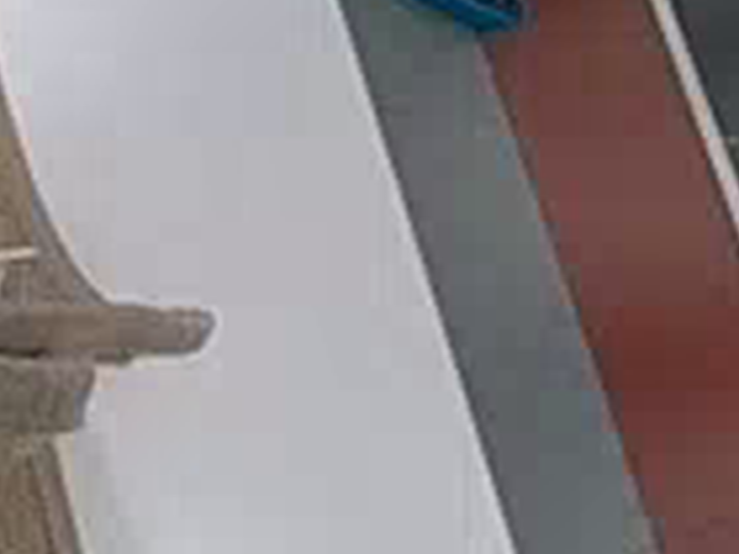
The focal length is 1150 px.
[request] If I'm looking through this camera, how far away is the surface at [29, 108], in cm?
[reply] 35.4 centimetres or so.
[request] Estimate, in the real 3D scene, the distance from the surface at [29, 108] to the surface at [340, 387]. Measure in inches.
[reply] Looks like 5.7 inches.
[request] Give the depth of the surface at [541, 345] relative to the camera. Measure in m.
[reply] I'd say 2.091 metres.
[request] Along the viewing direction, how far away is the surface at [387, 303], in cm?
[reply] 44.6 centimetres from the camera.
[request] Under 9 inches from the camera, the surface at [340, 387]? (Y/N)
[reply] N
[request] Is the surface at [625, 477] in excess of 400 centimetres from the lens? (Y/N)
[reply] N
